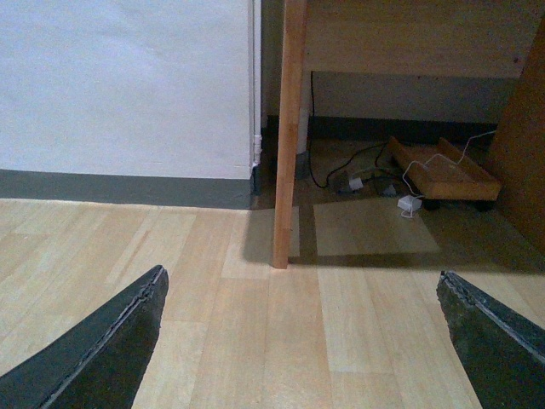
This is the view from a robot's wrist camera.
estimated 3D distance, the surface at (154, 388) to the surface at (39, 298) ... 38.4 cm
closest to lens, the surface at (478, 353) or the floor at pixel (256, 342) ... the surface at (478, 353)
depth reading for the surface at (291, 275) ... 85.2 cm
